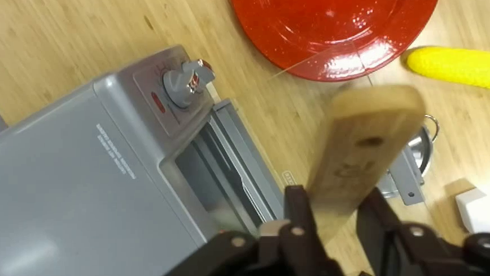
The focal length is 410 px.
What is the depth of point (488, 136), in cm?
58.2
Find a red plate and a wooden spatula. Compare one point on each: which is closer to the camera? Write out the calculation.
Red plate: at (335, 12), depth ≈ 52.6 cm
Wooden spatula: at (367, 154), depth ≈ 13.4 cm
Comparison: 13.4 < 52.6
Closer: wooden spatula
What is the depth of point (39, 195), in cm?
33.0
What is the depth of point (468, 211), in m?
0.581
